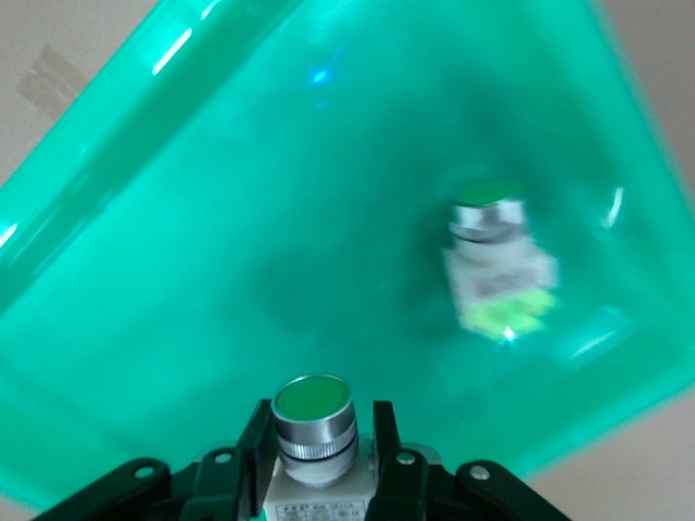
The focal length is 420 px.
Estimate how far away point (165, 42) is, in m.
0.13
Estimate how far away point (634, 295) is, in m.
0.21
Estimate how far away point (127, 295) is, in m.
0.20
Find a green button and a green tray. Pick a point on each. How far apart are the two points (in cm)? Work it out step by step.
Green button: pixel (312, 398), depth: about 13.9 cm
Green tray: pixel (223, 230), depth: about 18.4 cm
Offset in the image plane: about 7.3 cm
Depth offset = 18.4 - 13.9 = 4.5 cm
Total distance = sqrt(offset in the image plane^2 + depth offset^2) = sqrt(7.3^2 + 4.5^2) = 8.6 cm
